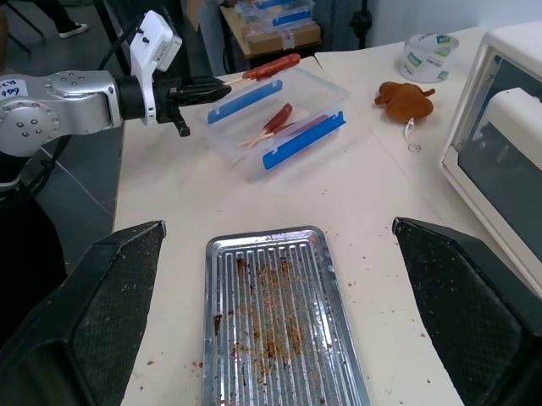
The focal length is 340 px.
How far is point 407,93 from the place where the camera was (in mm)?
525

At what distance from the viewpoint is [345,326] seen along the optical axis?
1.017ft

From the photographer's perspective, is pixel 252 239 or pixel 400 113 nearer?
pixel 252 239

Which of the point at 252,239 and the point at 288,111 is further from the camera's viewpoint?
the point at 288,111

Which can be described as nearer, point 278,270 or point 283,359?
point 283,359

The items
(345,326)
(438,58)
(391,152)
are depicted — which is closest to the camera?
(345,326)

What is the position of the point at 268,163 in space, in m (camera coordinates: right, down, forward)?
(0.004, -0.047, 0.424)

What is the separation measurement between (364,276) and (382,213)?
92 millimetres

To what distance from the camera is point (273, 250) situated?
0.374 meters

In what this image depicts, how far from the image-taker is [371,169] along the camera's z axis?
45.9 cm

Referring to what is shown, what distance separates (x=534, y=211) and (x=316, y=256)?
20.7cm

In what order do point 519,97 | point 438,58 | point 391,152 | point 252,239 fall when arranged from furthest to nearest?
point 438,58 → point 391,152 → point 252,239 → point 519,97

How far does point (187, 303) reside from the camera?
342 mm

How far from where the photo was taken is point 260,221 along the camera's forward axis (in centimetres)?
41.0

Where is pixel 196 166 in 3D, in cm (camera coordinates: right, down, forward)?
(-10.2, -5.2, 49.5)

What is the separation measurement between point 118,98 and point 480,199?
1.320 ft

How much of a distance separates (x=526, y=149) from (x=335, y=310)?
0.207 m

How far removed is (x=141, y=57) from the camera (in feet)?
1.187

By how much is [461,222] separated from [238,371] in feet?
0.969

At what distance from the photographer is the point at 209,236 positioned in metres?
0.400

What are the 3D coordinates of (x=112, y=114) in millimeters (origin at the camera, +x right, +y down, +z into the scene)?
(-168, -95, 365)

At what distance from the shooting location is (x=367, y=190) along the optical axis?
1.418ft

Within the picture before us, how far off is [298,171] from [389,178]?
0.122 m
